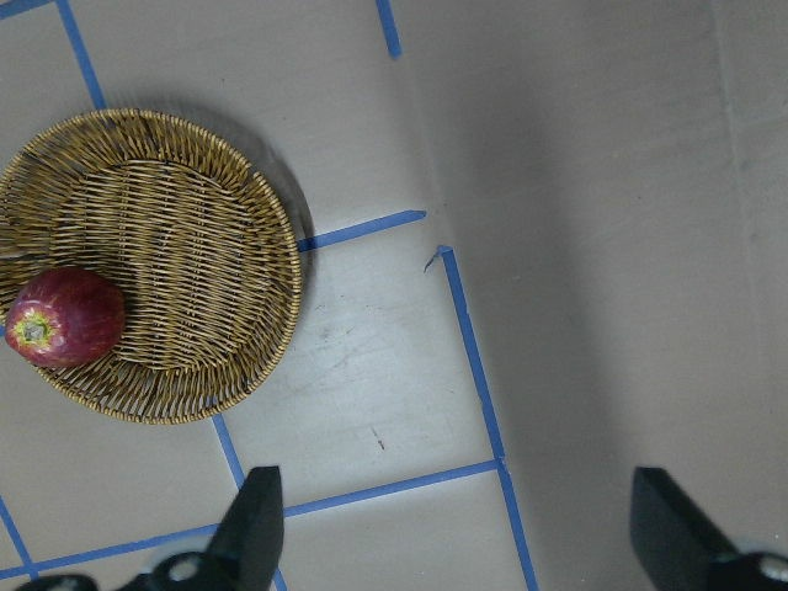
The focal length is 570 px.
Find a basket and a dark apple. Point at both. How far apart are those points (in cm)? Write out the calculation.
Basket: at (161, 185), depth ≈ 45.4 cm
Dark apple: at (65, 318), depth ≈ 41.3 cm
Offset in the image plane ≈ 11.7 cm
Depth offset = 45.4 - 41.3 = 4.1 cm
Total distance = √(offset in the image plane² + depth offset²) = √(11.7² + 4.1²) = 12.4 cm
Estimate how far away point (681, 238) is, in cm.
46.5
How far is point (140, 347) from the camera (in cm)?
48.4
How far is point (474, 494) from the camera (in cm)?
51.6
